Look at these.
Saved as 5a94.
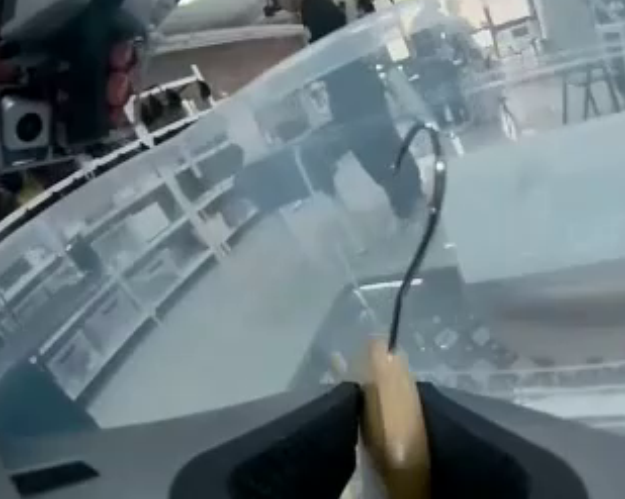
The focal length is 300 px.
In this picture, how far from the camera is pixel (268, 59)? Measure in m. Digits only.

4.91

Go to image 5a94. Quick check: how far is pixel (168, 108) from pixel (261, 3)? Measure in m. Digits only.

2.61

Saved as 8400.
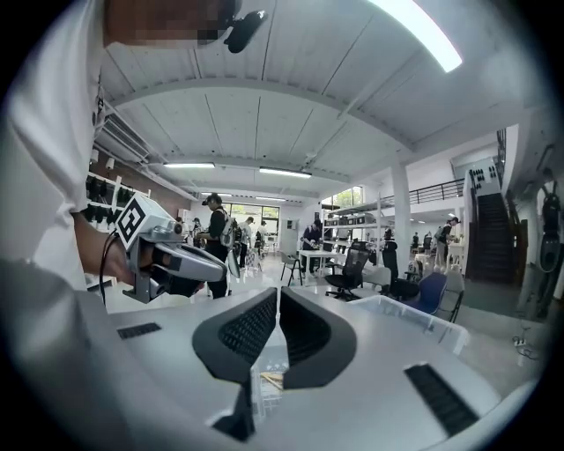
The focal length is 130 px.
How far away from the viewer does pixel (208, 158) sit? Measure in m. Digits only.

2.70

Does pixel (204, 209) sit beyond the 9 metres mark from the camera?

No

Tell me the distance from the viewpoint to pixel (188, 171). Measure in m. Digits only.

3.35

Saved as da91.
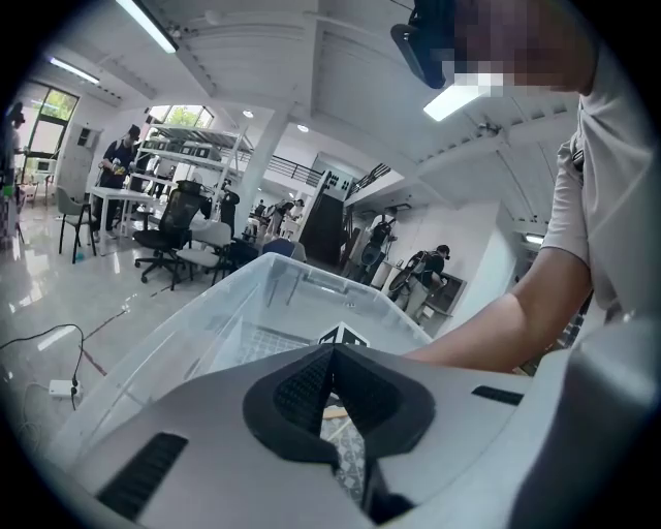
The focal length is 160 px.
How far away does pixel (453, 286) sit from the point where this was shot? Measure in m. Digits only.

2.14

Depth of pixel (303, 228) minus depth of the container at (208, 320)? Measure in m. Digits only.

3.87

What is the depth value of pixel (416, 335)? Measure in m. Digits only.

0.35

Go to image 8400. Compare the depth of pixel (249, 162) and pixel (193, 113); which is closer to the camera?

pixel (193, 113)

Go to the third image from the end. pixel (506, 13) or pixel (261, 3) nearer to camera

pixel (506, 13)

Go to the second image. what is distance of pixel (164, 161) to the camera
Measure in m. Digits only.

2.46

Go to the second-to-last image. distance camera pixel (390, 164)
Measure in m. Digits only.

2.09

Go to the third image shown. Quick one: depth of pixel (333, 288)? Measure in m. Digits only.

0.54

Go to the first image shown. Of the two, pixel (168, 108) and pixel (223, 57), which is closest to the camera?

pixel (168, 108)

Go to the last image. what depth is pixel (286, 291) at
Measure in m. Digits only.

0.51

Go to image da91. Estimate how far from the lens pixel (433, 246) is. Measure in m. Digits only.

2.89

